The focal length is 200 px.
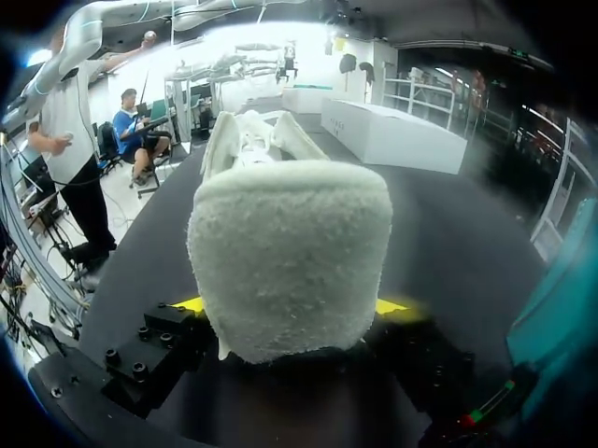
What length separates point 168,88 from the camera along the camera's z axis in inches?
49.25

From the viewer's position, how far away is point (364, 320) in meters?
0.067

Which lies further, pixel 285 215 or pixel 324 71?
pixel 324 71

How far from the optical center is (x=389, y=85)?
3.457 m

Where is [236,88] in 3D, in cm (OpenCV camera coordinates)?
(-109.8, -273.3, 308.2)

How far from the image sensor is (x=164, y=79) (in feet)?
3.578

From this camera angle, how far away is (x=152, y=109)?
1379mm

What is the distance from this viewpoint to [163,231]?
193 millimetres

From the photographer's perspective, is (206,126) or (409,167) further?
(206,126)

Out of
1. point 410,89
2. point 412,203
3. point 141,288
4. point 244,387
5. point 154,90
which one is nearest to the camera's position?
point 244,387

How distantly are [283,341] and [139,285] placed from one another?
15.5 centimetres

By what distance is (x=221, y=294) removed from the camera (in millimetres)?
59

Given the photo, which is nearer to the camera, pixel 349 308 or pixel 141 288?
pixel 349 308

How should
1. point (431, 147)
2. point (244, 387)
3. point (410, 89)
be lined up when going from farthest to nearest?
1. point (410, 89)
2. point (431, 147)
3. point (244, 387)

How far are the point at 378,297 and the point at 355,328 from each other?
83mm

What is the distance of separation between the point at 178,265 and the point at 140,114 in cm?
453.9

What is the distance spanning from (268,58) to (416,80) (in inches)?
118.93

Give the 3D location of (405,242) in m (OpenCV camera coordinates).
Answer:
(0.117, 0.016, 0.181)

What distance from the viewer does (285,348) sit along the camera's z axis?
0.204 feet

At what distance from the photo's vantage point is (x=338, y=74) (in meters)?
3.333

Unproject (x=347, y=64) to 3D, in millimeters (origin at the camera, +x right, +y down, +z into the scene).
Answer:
(1198, -3560, 3128)

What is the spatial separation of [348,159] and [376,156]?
0.056m

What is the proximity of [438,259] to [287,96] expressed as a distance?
1181mm
